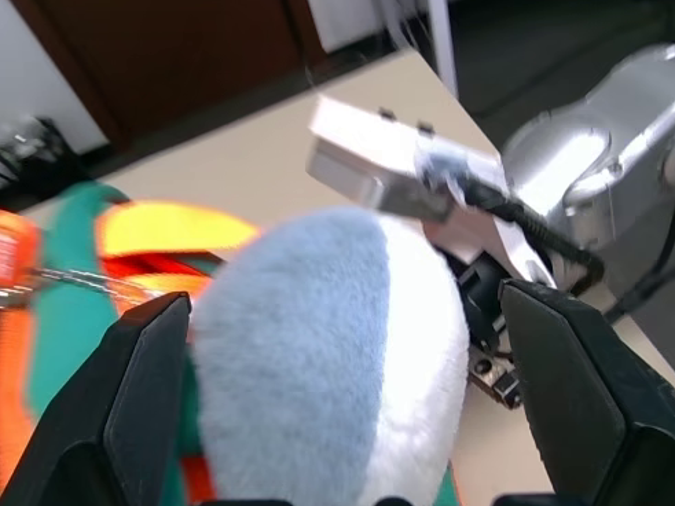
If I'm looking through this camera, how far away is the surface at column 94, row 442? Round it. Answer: 8 centimetres
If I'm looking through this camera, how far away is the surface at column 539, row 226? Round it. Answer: 22 centimetres
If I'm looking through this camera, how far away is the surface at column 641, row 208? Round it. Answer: 24 centimetres
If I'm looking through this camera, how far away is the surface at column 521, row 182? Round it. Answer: 24 centimetres
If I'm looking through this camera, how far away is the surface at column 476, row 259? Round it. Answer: 22 centimetres
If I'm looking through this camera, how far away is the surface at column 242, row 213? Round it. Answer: 57 centimetres
